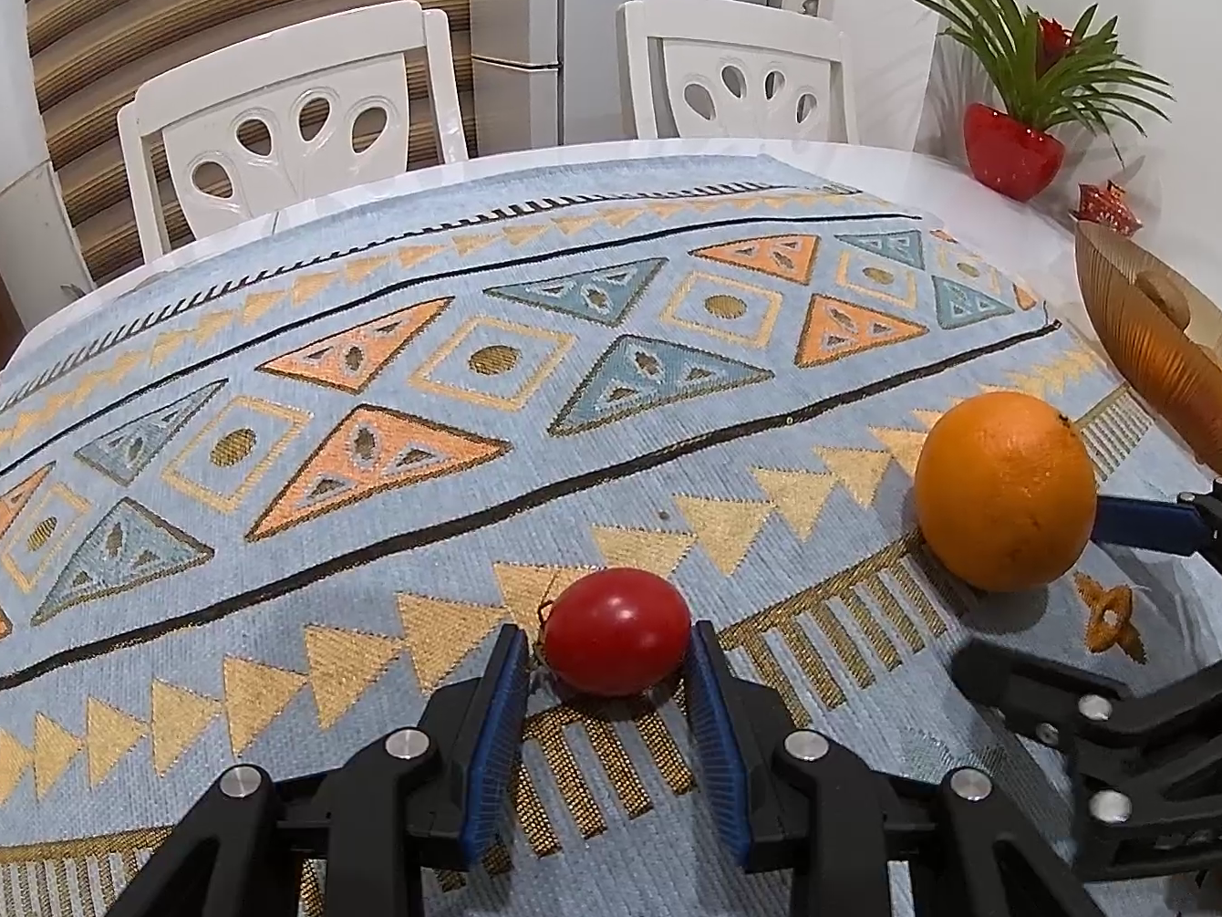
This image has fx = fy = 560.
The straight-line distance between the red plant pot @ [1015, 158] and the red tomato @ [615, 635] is 31.9 inches.
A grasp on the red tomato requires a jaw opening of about 1.2 inches.
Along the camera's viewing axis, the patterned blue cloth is 6.0 inches out.
